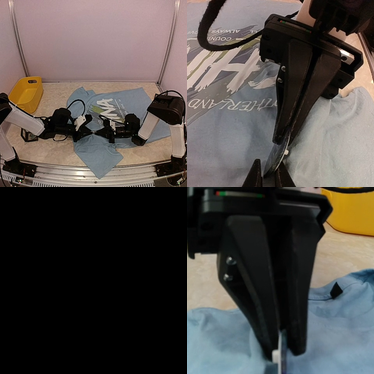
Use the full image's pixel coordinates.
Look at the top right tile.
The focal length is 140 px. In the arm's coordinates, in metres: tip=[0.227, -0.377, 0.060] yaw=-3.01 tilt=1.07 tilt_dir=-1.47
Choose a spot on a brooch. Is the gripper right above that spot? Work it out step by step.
Brooch: pixel (275, 157)
Where the gripper would land: (266, 169)
Offset right in the picture ~ 0.005 m
Offset up in the picture ~ 0.002 m
Picture right, in the arm's axes = (cos(yaw), sin(yaw)) = (cos(-3.01), sin(-3.01)) = (-0.991, -0.131)
Picture up, in the arm's axes = (-sin(yaw), cos(yaw)) = (0.131, -0.991)
Move = offset right * picture right + offset up * picture up = 0.005 * (-0.991, -0.131) + 0.002 * (0.131, -0.991) = (-0.005, -0.003) m
Goal = tip + move = (0.227, -0.377) + (-0.005, -0.003) = (0.222, -0.380) m
Distance to move = sqrt((-0.005)**2 + (-0.003)**2) = 0.006 m
Lined up (within 0.02 m)? 0.006 < 0.02, so yes
